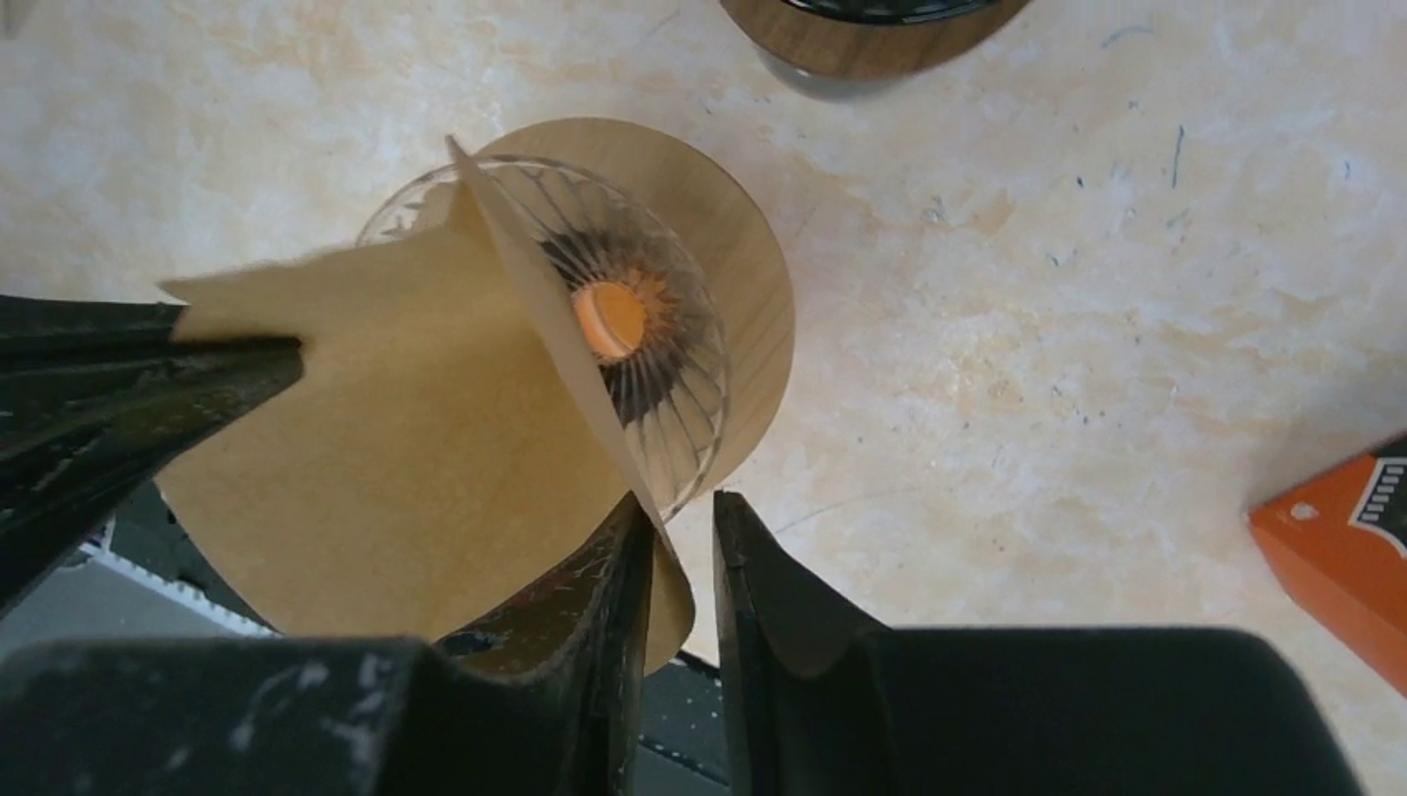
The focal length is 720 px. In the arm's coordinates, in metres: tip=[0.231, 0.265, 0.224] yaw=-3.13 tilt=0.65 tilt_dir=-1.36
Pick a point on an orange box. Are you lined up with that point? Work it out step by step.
Orange box: at (1331, 529)
Going straight down, the gripper lands at: (716, 433)
Gap right in the image ≈ 0.251 m
Gap up in the image ≈ -0.065 m
Image right, in the arm's axes = (cos(yaw), sin(yaw)) = (cos(-3.13), sin(-3.13)) = (-1.000, -0.012)
Image up, in the arm's axes = (-sin(yaw), cos(yaw)) = (0.012, -1.000)
Move = gap right × image right + gap up × image up = 0.251 × (-1.000, -0.012) + (-0.065) × (0.012, -1.000) = (-0.252, 0.062) m
Goal = tip + move = (0.231, 0.265) + (-0.252, 0.062) = (-0.021, 0.327) m
Length of the move = √((-0.252)² + 0.062²) = 0.260 m
Lined up (within 0.02 m)? 0.260 ≥ 0.02, so no
